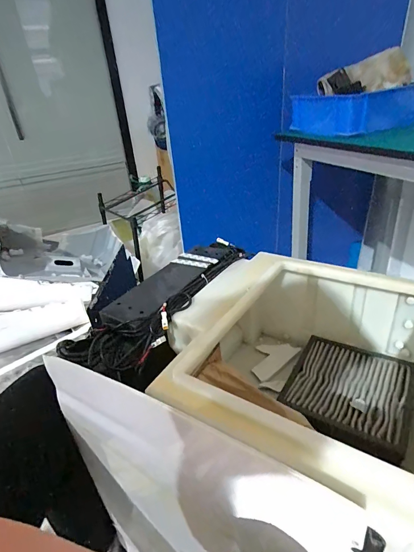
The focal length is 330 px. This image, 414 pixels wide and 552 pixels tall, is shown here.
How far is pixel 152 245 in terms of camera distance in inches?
56.63

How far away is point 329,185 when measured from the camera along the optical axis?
1156 mm

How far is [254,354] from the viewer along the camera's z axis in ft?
2.405

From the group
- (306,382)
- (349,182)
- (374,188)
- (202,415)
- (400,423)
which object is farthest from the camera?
(374,188)

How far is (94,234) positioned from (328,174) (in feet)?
3.217

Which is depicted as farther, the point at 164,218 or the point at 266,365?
the point at 164,218

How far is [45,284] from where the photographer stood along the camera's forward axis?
1.121m

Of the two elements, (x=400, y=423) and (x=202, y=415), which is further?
(x=400, y=423)

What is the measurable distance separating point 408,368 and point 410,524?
0.383 metres

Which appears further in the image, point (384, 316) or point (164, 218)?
point (164, 218)

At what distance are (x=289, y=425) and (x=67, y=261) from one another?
1.048 metres

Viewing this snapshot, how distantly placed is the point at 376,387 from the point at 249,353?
0.267 meters

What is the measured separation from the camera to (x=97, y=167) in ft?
8.681

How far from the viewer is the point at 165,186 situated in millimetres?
1616

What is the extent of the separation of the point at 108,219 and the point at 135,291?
107.2 centimetres

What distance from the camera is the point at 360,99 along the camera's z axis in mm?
812

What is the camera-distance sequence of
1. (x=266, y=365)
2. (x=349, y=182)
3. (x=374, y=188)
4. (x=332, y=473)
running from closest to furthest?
(x=332, y=473)
(x=266, y=365)
(x=349, y=182)
(x=374, y=188)

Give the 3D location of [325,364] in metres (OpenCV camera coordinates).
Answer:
(0.216, 0.162, 0.608)

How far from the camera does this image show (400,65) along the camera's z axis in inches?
32.90

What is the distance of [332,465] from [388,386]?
0.333 m

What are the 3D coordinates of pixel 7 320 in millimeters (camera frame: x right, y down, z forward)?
(-671, 148, 1113)

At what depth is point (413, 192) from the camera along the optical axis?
126.0cm

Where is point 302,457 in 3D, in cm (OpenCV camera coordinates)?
(8.7, 16.6, 30.2)
